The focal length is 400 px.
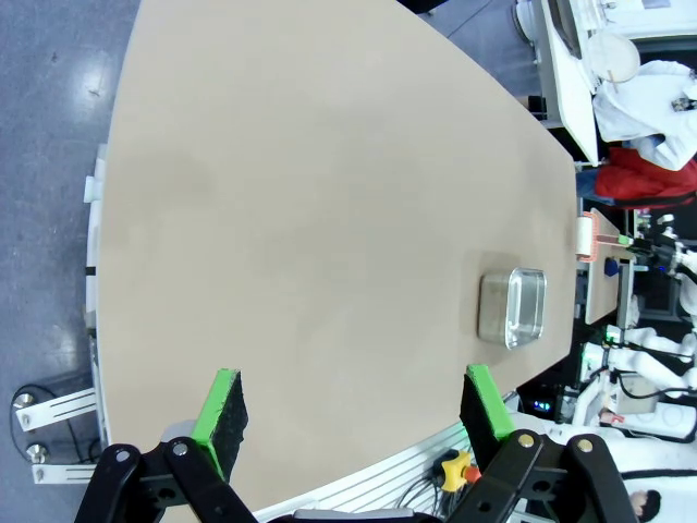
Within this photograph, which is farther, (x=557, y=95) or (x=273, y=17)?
(x=557, y=95)

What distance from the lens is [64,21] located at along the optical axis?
762mm

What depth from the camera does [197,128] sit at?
282 mm

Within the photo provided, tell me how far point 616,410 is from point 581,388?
1.014 m

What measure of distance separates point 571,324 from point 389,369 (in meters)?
0.861

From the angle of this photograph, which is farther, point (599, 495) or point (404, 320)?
point (404, 320)

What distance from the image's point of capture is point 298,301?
35.8 cm

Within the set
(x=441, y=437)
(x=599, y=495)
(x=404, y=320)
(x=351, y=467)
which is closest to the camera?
(x=599, y=495)

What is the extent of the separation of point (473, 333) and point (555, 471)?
1.732 ft

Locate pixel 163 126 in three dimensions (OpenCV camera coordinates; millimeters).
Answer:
(-137, -106, 263)

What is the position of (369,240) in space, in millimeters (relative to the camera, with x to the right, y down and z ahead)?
(24, -29, 420)

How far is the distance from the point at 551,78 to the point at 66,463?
1895 millimetres

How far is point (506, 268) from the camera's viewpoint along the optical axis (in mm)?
675

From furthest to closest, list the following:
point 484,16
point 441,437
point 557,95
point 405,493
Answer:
point 484,16, point 557,95, point 441,437, point 405,493

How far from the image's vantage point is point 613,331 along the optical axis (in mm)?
2276

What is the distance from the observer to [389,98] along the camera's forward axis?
436 mm

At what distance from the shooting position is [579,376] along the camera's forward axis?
5.600ft

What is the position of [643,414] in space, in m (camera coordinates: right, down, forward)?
(2.319, 1.150, 2.323)

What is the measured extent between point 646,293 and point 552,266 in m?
2.351

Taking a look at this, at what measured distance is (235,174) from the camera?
0.308m

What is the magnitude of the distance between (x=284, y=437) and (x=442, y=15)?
206.3cm

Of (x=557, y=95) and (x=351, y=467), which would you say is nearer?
(x=351, y=467)

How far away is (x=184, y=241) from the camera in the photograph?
28.1 centimetres
